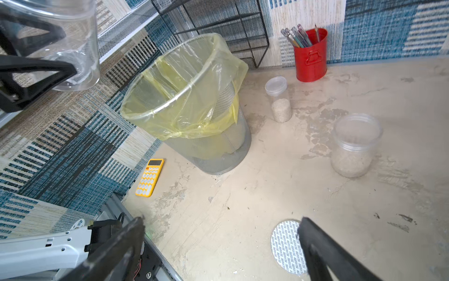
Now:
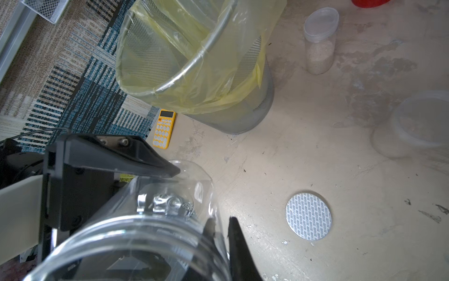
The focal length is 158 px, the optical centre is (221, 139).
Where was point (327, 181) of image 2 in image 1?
[305, 206]
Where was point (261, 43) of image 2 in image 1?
[233, 90]
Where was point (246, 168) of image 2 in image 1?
[229, 205]
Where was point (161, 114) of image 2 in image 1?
[149, 163]
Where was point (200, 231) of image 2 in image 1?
moved
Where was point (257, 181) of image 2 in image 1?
[241, 217]
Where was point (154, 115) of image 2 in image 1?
[142, 167]
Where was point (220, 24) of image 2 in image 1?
[203, 69]
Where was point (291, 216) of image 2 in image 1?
[277, 248]
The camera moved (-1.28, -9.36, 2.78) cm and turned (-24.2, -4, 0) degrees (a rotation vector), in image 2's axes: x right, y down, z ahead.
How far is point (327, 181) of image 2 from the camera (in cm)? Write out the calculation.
Same point in image 1: (305, 206)
Lens distortion: small
Without the rotation = (305, 206) rotated by (24.2, 4, 0) degrees = (312, 137)
Disparity in y = 137 - 181 = -44 px
Pixels from centre = 137 - 139 = -2 px
Depth = (focal length × move down - pixels from centre × move ahead) / disparity = (158 × (-9.36) - (-2) × 2.78) / (-44) = (-1478.88 - (-5.56)) / (-44) = -1473.32 / (-44) = 33.5 cm
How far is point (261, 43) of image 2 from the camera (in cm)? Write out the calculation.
Same point in image 1: (233, 90)
Lens distortion: small, but non-square pixels can throw off triangulation
Estimated depth ≈ 24.1 cm
